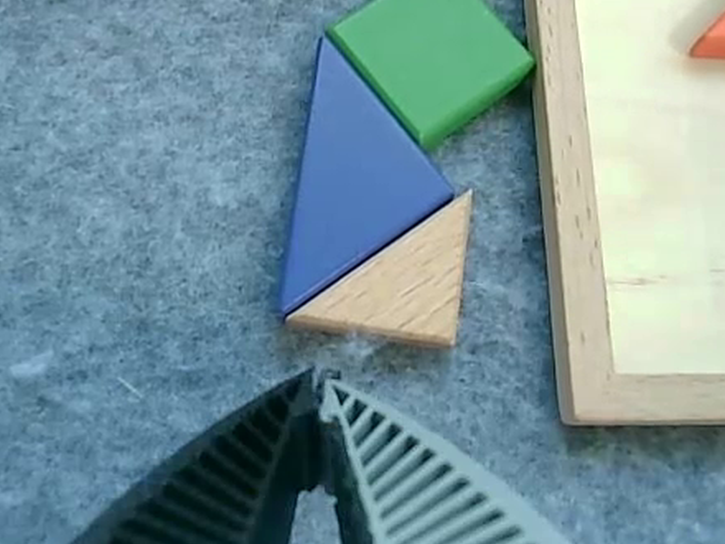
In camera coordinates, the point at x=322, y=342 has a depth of 15.3 centimeters.
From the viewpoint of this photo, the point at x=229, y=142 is 15.6 centimeters away.
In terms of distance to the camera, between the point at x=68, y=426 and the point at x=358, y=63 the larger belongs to the point at x=358, y=63.
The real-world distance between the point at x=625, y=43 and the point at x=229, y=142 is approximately 9.3 centimeters.
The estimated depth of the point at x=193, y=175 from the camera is 15.3 centimeters.
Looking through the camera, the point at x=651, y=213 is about 16.4 centimeters away.
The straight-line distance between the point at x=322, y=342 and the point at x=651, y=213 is 7.7 centimeters.
